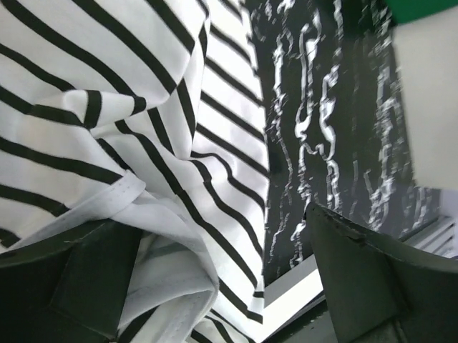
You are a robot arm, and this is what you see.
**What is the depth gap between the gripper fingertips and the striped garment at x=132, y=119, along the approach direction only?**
Still 0.031 m.

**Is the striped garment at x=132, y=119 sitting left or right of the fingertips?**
That's left.

